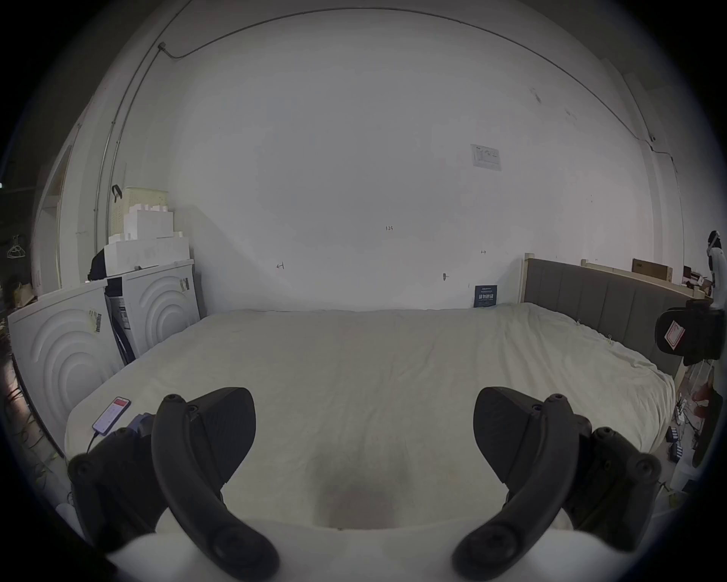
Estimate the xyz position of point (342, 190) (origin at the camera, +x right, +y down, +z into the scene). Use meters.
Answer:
(-0.120, -0.573, 1.127)

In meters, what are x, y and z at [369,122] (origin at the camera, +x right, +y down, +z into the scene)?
(0.035, -1.011, 1.034)

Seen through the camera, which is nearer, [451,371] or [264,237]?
[451,371]

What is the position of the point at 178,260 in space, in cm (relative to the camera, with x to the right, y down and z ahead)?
(-112.3, -18.8, 97.9)

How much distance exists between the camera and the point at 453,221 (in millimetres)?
1171

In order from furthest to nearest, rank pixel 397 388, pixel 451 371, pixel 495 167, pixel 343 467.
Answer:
pixel 495 167 → pixel 451 371 → pixel 397 388 → pixel 343 467

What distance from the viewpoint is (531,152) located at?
3.440 feet

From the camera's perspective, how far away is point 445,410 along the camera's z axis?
42.3cm

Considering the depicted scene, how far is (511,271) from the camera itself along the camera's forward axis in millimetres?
1237

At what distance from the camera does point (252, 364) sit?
60.9cm

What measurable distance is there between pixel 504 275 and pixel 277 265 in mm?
1454

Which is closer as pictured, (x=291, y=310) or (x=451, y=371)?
(x=451, y=371)

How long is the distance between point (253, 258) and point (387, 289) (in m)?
0.84

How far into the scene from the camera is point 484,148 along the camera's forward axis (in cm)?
106.2

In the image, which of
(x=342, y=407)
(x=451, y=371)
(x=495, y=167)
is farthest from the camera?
(x=495, y=167)

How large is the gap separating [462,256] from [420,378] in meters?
0.92

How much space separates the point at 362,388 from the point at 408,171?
1.15 meters

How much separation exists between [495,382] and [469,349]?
0.643ft

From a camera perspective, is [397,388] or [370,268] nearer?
[397,388]

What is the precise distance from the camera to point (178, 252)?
97.8 cm

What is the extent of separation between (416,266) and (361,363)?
757 mm

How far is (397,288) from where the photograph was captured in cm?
124.7

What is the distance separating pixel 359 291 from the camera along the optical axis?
124.5cm
